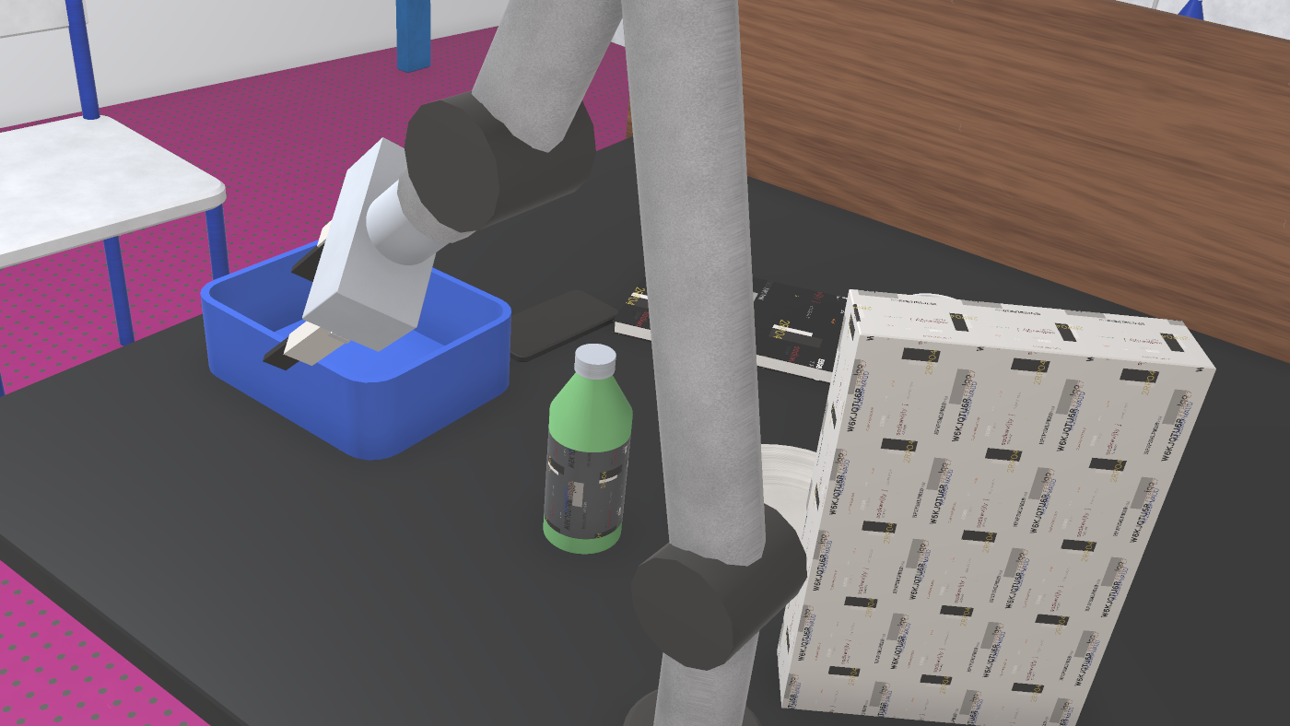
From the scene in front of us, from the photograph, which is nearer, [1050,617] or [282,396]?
[1050,617]

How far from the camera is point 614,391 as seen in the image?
0.889m

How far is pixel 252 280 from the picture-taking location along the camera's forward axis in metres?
1.129

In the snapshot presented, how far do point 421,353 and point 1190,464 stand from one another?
0.738 m

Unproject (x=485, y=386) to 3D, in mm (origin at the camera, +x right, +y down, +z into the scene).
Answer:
(-146, 22, 1098)

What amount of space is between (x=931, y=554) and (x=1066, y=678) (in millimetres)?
146

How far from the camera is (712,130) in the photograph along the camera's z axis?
1.825 ft

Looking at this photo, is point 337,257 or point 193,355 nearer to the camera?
point 337,257

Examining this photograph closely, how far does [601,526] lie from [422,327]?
1.184ft

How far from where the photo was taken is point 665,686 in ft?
2.341

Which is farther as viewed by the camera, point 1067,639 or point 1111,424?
point 1067,639

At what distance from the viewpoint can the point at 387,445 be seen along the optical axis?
1.018 m

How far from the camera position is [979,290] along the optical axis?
139.8cm

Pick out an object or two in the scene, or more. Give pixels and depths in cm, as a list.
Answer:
- bottle (587, 456): 89.2 cm

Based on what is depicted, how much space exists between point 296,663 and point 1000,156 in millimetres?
995

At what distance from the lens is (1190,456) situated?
1137 mm

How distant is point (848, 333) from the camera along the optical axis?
704mm

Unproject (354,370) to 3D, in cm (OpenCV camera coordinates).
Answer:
(-27.4, 0.7, 113.0)
